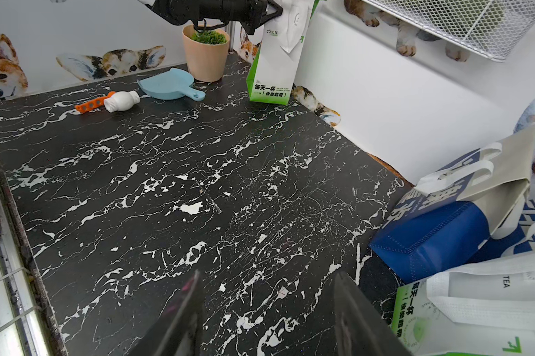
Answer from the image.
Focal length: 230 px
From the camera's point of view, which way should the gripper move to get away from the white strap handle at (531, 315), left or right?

left

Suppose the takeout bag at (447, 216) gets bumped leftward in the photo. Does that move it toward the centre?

yes

